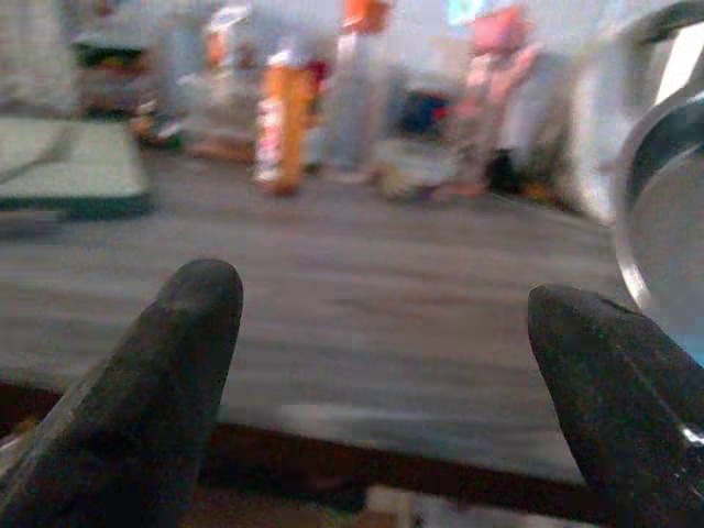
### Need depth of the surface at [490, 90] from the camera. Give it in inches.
25.3 inches

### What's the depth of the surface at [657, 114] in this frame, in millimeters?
181 millimeters

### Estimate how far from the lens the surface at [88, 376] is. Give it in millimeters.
63 millimeters

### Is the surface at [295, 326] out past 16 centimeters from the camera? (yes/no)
Yes

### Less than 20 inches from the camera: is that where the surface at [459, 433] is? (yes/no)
Yes

